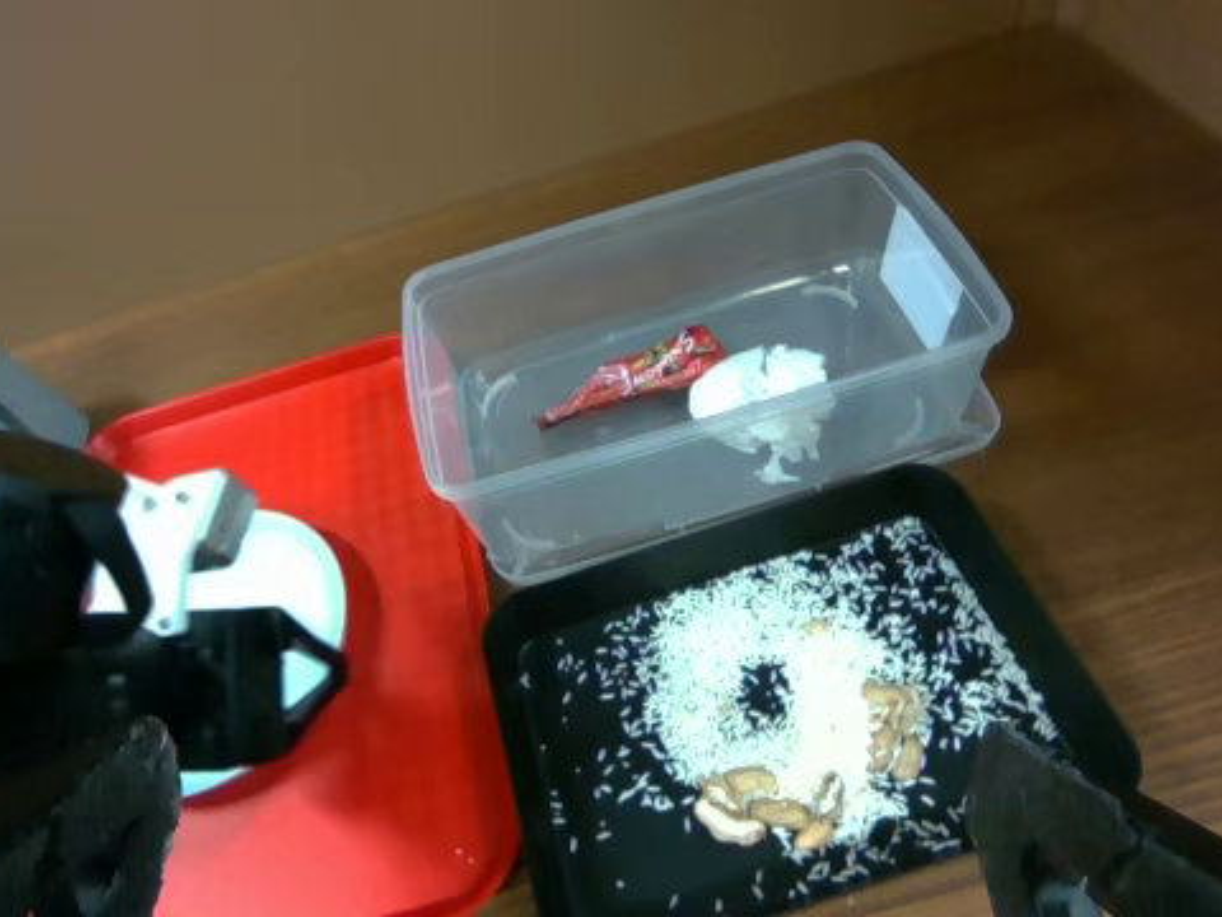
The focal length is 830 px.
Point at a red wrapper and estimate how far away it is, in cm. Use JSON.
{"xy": [658, 370], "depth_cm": 55.2}
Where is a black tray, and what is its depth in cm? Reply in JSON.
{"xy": [668, 854], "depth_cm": 39.5}
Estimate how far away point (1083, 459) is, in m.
0.473
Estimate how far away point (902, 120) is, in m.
0.680
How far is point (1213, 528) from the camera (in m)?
0.434
